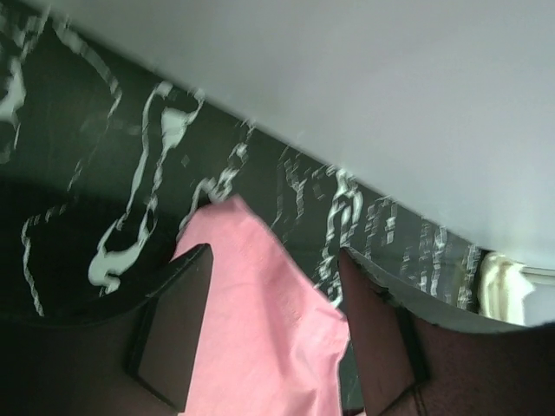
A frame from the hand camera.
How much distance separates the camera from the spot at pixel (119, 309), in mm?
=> 77 millimetres from the camera.
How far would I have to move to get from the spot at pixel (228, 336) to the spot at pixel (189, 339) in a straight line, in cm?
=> Looks like 8.5 centimetres.
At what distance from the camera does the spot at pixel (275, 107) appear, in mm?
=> I'd say 187 millimetres.
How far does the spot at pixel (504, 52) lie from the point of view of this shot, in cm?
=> 11.3 centimetres from the camera.
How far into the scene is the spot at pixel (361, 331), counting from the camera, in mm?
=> It's about 113 millimetres away.
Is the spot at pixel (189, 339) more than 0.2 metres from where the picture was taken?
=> Nope
